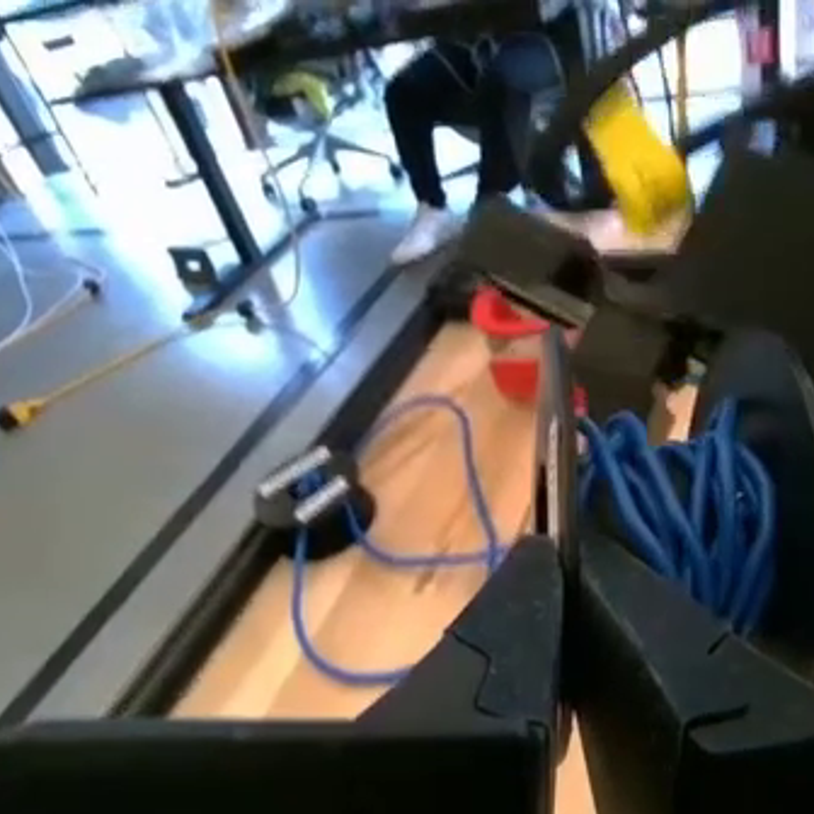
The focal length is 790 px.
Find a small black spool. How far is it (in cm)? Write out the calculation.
Pixel: (291, 512)
Edge pixels: (290, 459), (337, 552)
Span in the image = √((337 - 290)² + (552 - 459)²) = 104 px
Actual span ≈ 6.8 cm
Distance = focal length × actual span / span in the image = 790 × 6.8 / 104 = 51.7 cm
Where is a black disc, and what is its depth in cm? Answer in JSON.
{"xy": [754, 374], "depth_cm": 14.0}
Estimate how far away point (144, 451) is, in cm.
236.0
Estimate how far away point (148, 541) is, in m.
2.003
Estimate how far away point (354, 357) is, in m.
2.528
